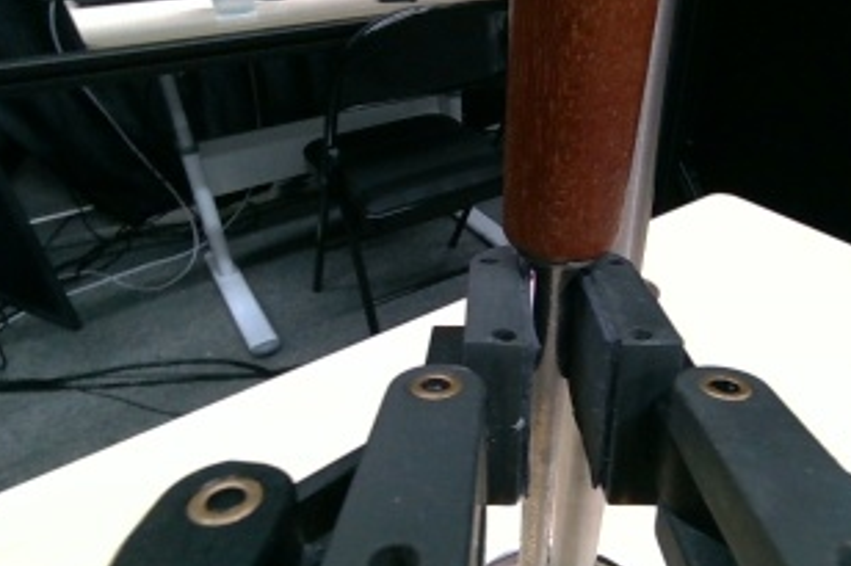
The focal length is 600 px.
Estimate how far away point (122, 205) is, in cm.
198.1
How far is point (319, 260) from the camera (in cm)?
175.2
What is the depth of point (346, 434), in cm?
43.4
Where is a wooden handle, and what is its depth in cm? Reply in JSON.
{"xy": [581, 6], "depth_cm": 7.8}
